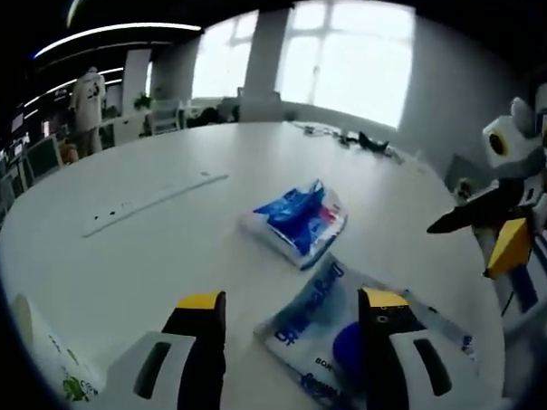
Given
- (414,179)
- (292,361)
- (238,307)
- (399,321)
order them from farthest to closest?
(414,179) → (238,307) → (292,361) → (399,321)

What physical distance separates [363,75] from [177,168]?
7.319 ft

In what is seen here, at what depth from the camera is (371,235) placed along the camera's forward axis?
25.2cm

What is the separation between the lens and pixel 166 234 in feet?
0.686

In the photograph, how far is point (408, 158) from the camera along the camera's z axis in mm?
968

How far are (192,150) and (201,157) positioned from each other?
0.249ft

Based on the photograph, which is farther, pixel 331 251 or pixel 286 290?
pixel 331 251

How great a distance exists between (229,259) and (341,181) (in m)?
0.327

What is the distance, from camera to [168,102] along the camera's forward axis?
2.419m

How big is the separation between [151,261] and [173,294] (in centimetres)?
5.3

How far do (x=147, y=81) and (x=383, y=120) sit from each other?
18.071 ft

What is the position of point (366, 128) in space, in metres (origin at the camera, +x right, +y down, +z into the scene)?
(1.043, -0.881, 1.894)

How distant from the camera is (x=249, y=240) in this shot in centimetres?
22.2

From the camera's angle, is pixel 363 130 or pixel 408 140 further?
pixel 363 130

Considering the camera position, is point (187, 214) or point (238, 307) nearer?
point (238, 307)

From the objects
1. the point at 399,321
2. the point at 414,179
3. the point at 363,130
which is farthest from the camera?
the point at 363,130

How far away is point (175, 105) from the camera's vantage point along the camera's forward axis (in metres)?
2.467

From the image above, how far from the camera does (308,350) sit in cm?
11.0

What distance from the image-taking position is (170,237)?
20.7 cm

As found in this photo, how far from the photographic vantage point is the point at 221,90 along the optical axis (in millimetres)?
2940

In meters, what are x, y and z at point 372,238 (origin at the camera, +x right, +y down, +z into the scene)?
(0.141, 0.047, 0.246)

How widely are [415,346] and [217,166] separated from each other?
0.434 meters

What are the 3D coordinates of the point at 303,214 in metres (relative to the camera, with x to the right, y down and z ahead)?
(0.039, 0.013, 0.245)
